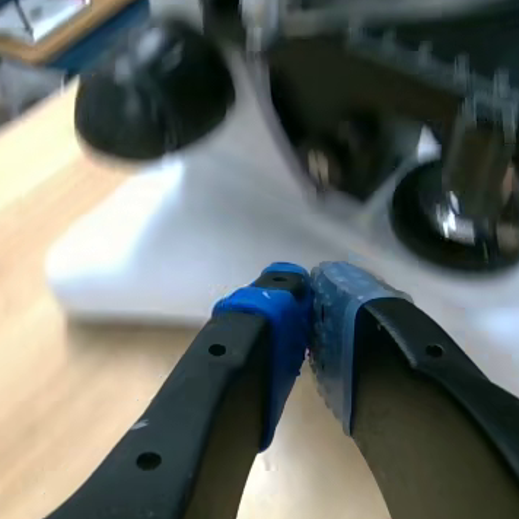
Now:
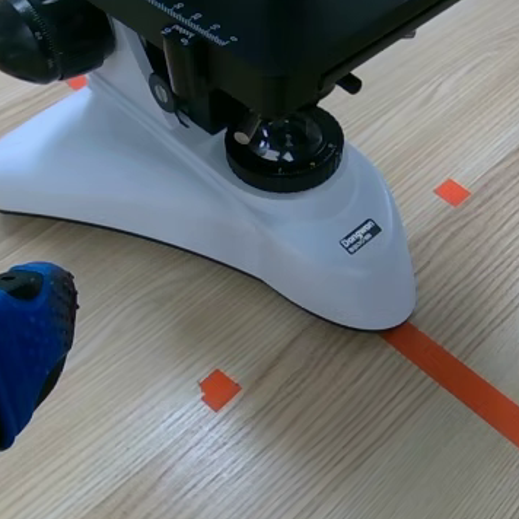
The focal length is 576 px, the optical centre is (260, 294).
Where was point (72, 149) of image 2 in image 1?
[176, 238]
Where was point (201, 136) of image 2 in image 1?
[348, 210]
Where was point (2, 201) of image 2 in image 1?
[85, 308]
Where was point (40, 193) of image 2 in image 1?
[138, 295]
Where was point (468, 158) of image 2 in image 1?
out of view
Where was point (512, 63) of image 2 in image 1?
out of view
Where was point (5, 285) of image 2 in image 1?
on the gripper
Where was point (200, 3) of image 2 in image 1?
[492, 56]
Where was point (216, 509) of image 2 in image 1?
out of view
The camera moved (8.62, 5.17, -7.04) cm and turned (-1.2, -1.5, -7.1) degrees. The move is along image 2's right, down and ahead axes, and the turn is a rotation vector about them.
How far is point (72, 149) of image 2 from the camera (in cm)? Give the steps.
Match in image 1: (176, 238)
Lens distortion: small
Without the rotation = (176, 238) rotated by (1.2, 1.5, 7.1) degrees = (199, 217)
Parallax in x = 199 - 72 = 127 px
Pixels from centre = 199 - 260 = -61 px
Depth = (focal length × move right - pixels from centre × move ahead) / parallax = (576 × 8.62 - (-61) × (-7.04)) / 127 = (4965.12 - 429.44) / 127 = 4535.68 / 127 = 35.7 cm
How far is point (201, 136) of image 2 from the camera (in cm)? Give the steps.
Match in image 1: (348, 210)
Lens distortion: small
Without the rotation = (348, 210) rotated by (1.2, 1.5, 7.1) degrees = (374, 210)
Parallax in x = 374 - 201 = 173 px
Pixels from centre = 374 - 260 = 114 px
Depth = (focal length × move right - pixels from centre × move ahead) / parallax = (576 × 8.62 - 114 × (-7.04)) / 173 = (4965.12 - (-802.56)) / 173 = 5767.68 / 173 = 33.3 cm
